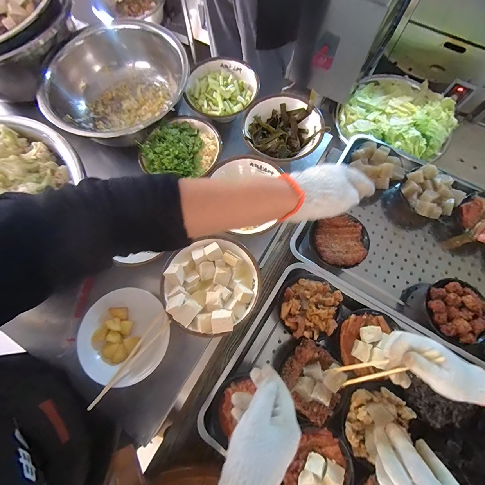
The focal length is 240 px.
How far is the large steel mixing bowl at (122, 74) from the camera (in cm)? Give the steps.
Opposite edges: (41, 83), (187, 82)
True size ≈ 37.6 cm
Size in the image = sqrt((187 - 41)^2 + (83 - 82)^2) = 146 px
Distance from the camera = focal length * true size / size in the image = 240 * 37.6 / 146 = 61.8 cm
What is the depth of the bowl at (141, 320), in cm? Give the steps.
Opposite edges: (123, 288), (123, 387)
True size ≈ 19.8 cm
Size in the image = 387 - 288 = 99 px
Distance from the camera = focal length * true size / size in the image = 240 * 19.8 / 99 = 48.0 cm
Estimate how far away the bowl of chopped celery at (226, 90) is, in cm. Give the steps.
Opposite edges: (185, 90), (258, 90)
True size ≈ 19.1 cm
Size in the image = 258 - 185 = 73 px
Distance from the camera = focal length * true size / size in the image = 240 * 19.1 / 73 = 62.8 cm
